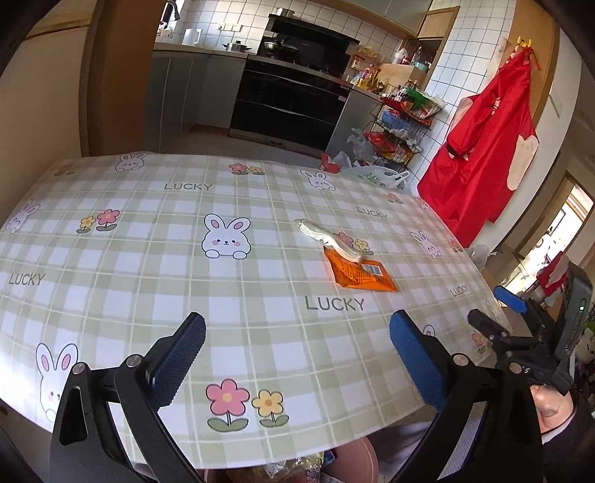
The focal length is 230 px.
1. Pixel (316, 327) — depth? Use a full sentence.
The estimated depth of pixel (316, 327) from the camera is 10.5 in.
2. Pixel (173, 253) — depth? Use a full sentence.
The estimated depth of pixel (173, 253) from the camera is 10.8 in.
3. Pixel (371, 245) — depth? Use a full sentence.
The estimated depth of pixel (371, 245) from the camera is 16.8 in.
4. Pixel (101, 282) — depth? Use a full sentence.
The estimated depth of pixel (101, 282) from the camera is 8.0 in.
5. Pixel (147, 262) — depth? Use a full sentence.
The estimated depth of pixel (147, 262) from the camera is 9.9 in.
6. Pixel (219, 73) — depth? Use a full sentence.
The estimated depth of pixel (219, 73) from the camera is 55.5 in.
